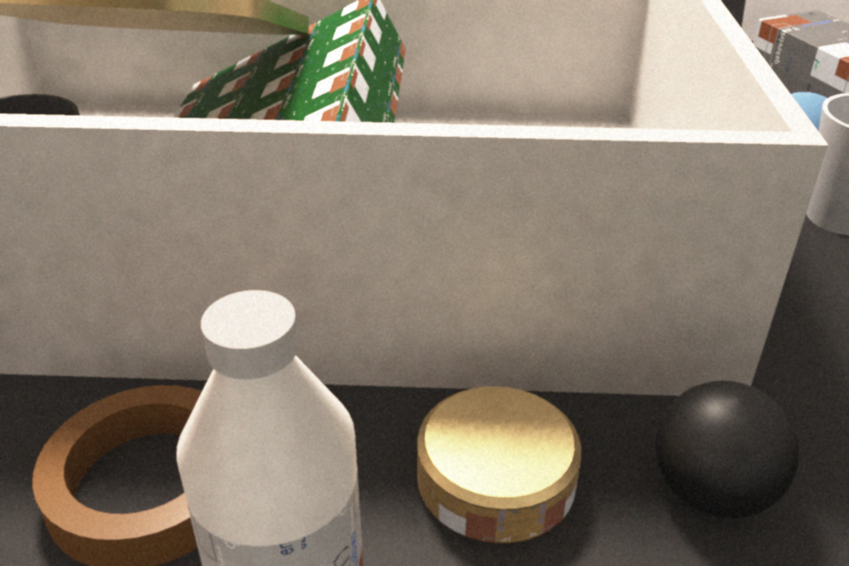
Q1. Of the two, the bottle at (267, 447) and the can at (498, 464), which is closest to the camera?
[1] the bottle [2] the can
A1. 1

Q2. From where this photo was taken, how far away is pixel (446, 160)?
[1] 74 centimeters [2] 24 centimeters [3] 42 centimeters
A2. 3

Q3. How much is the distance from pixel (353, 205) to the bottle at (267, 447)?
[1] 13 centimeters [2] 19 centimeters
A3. 2

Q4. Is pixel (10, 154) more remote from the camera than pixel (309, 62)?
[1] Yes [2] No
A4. 2

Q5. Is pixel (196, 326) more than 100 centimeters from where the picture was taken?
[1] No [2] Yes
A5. 1

